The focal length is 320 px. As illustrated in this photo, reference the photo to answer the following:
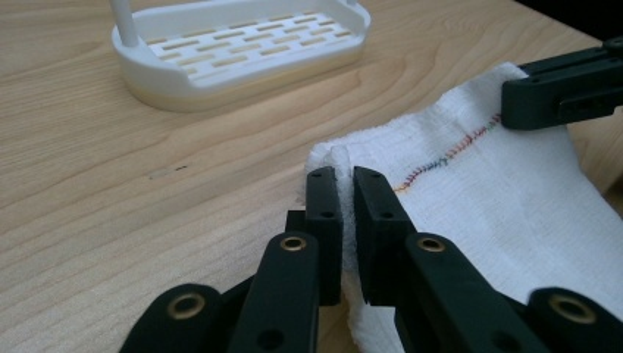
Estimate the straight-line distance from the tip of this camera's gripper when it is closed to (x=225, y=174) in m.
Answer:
0.06

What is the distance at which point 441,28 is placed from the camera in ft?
0.97

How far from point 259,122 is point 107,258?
9.2cm

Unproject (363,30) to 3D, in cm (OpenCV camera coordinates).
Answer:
(3.6, -9.9, 21.6)

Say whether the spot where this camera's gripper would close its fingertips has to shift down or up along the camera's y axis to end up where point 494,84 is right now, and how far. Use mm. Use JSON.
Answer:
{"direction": "up", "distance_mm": 47}

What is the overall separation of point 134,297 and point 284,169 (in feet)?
0.26

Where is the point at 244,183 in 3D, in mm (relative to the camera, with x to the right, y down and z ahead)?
(-29, 3, 140)

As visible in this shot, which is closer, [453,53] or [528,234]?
[528,234]

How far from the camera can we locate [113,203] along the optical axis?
12.3 centimetres

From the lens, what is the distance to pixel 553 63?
13.6 centimetres

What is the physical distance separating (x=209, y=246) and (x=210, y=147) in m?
0.05

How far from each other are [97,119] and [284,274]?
0.14 metres

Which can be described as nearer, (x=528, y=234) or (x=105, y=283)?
(x=105, y=283)

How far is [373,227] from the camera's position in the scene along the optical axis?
74mm

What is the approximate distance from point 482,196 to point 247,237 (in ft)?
0.33

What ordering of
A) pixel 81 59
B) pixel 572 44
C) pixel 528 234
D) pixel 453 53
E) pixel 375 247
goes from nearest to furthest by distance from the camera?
pixel 375 247 → pixel 528 234 → pixel 81 59 → pixel 453 53 → pixel 572 44

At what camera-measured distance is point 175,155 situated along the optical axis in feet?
0.47

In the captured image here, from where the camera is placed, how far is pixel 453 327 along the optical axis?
0.157 ft

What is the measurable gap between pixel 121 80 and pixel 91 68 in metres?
0.02

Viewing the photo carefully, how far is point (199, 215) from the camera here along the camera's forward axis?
0.414 feet

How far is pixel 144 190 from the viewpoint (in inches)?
5.10

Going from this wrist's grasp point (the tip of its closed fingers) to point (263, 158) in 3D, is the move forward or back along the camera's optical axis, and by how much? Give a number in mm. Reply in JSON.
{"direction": "forward", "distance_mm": 39}

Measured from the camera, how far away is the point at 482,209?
0.13 metres

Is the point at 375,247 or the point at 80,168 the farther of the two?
the point at 80,168

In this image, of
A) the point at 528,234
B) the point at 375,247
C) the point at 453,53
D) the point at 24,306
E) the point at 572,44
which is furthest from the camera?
the point at 572,44

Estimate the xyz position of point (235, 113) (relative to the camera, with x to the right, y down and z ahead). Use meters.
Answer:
(-0.040, -0.033, 0.169)

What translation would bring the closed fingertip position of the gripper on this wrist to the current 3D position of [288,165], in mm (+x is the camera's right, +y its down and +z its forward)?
(-21, -12, 39)
